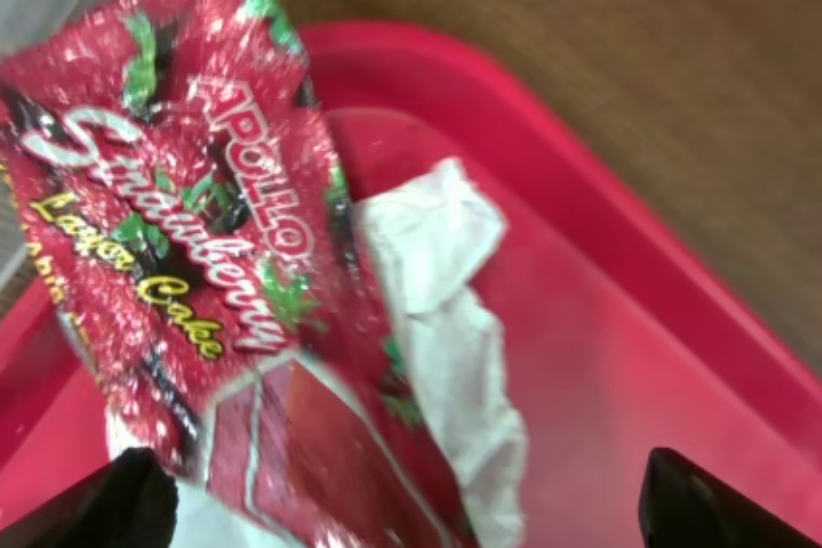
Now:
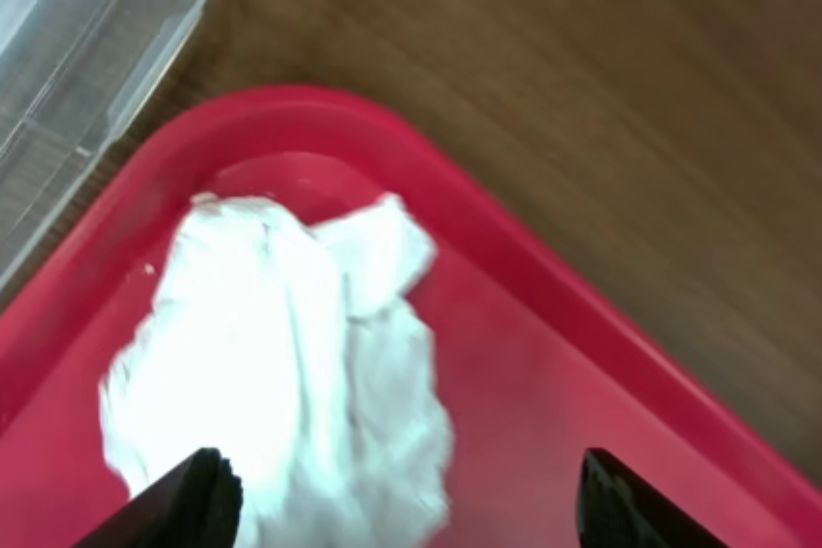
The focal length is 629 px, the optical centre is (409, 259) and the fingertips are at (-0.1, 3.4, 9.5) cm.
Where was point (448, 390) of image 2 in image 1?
[522, 393]
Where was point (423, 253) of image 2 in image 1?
[492, 232]
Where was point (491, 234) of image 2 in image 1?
[590, 207]
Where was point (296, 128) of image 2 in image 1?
[363, 76]
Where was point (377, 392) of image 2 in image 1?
[439, 399]
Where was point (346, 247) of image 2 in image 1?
[398, 229]
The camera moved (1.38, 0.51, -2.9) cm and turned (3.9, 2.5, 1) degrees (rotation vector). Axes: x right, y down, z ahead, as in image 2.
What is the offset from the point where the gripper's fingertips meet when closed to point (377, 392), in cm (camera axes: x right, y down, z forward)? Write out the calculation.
In image 1: (439, 399)
Lens distortion: small
Without the rotation = (439, 399) rotated by (-3.9, -2.5, -1) degrees = (415, 444)
Shift in y = 444 - 392 = 52 px
Pixels from centre = 444 - 259 = 185 px
Depth = (focal length · move down - pixels from centre · move ahead) / shift = (629 · 0.51 - 185 · (-2.9)) / 52 = (320.79 - (-536.5)) / 52 = 857.29 / 52 = 16.5 cm
Right of the camera = (x - centre x) · depth / focal length = (377 - 409) · 16.5 / 629 = -0.8 cm
Down from the camera = (y - centre y) · depth / focal length = (392 - 259) · 16.5 / 629 = 3.5 cm
Offset = (right, down, depth) - fingertips = (-0.8, 3.5, 16.5) - (-0.1, 3.4, 9.5) = (-0.7, 0.1, 7.0) cm
Between the fingers? no
